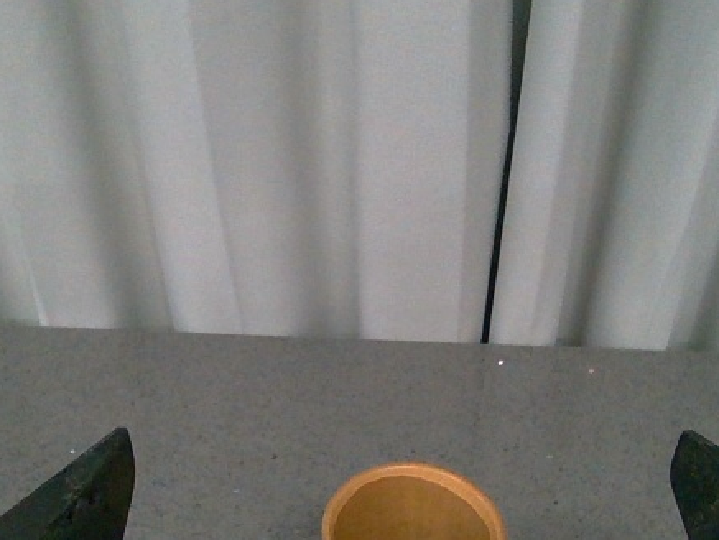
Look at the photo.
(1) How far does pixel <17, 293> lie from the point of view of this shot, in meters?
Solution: 0.678 m
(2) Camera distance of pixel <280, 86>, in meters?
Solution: 0.543 m
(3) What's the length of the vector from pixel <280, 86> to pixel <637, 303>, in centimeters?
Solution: 37.7 cm
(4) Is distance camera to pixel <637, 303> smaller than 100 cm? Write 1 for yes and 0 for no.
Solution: 1
